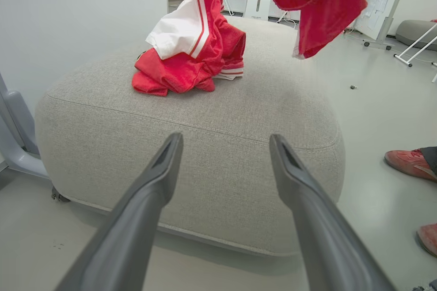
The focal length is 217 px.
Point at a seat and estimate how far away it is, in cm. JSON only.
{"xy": [202, 153], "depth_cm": 30.9}
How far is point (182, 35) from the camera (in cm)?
32.2
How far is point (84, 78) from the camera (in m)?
0.375
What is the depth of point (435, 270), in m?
0.467
